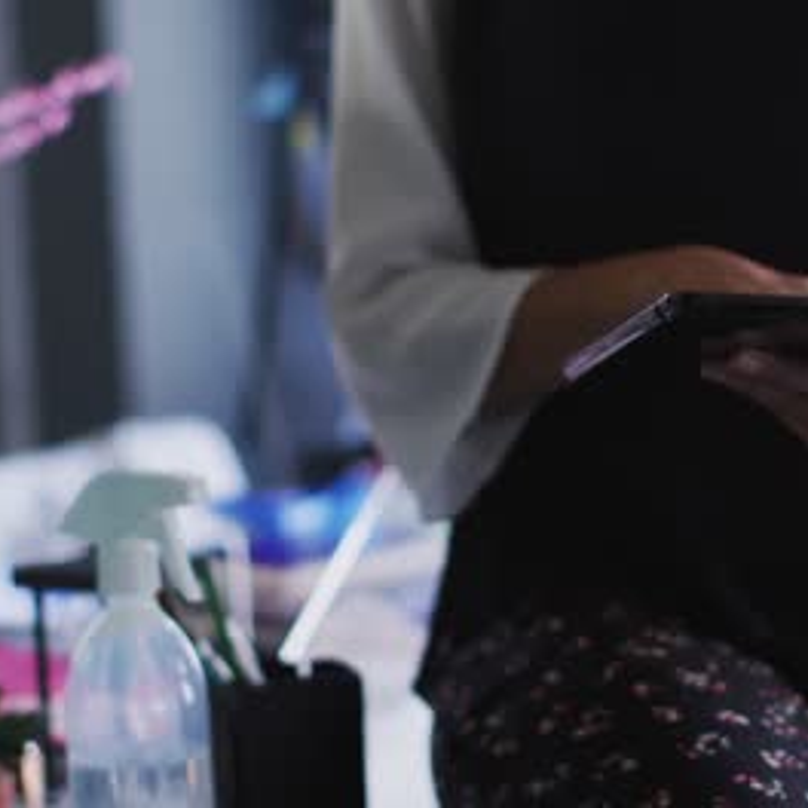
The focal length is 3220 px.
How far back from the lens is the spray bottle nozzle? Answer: It's roughly 191 cm from the lens.
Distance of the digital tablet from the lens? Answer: Roughly 177 cm from the viewpoint.
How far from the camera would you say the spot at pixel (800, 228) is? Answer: About 208 cm from the camera.
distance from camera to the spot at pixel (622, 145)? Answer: The spot at pixel (622, 145) sits about 208 cm away.
